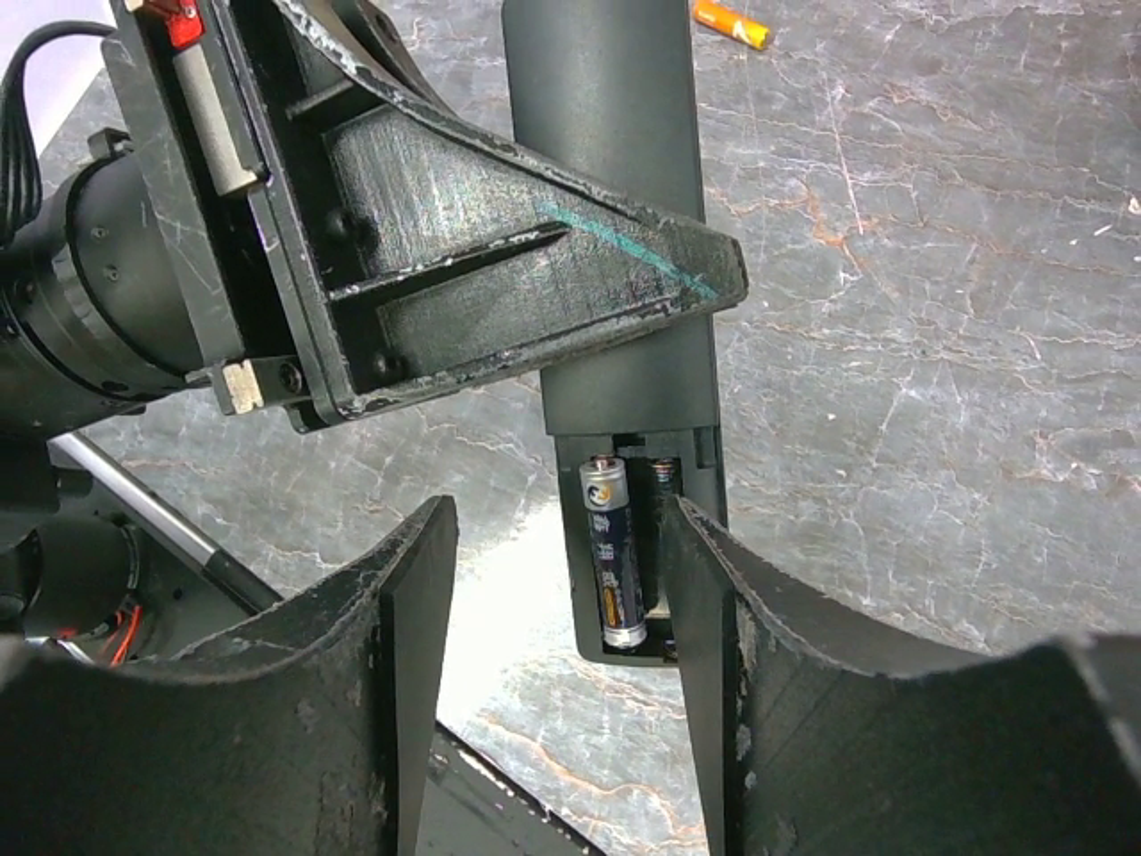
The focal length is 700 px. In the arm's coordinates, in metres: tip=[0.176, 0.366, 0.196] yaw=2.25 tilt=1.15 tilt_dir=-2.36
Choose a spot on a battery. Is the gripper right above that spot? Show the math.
Battery: pixel (603, 473)
Going straight down, the gripper lands at: (564, 518)
Error right in the image: about 0.011 m
Error up in the image: about 0.008 m
Image right, in the arm's axes = (cos(yaw), sin(yaw)) = (cos(2.25), sin(2.25)) = (-0.628, 0.778)
Image up, in the arm's axes = (-sin(yaw), cos(yaw)) = (-0.778, -0.628)
Move = error right * image right + error up * image up = 0.011 * (-0.628, 0.778) + 0.008 * (-0.778, -0.628) = (-0.013, 0.004) m
Target = tip + move = (0.176, 0.366) + (-0.013, 0.004) = (0.163, 0.370) m
Length of the move = sqrt((-0.013)^2 + 0.004^2) = 0.014 m
Lined up (within 0.02 m)? 0.014 < 0.02, so yes
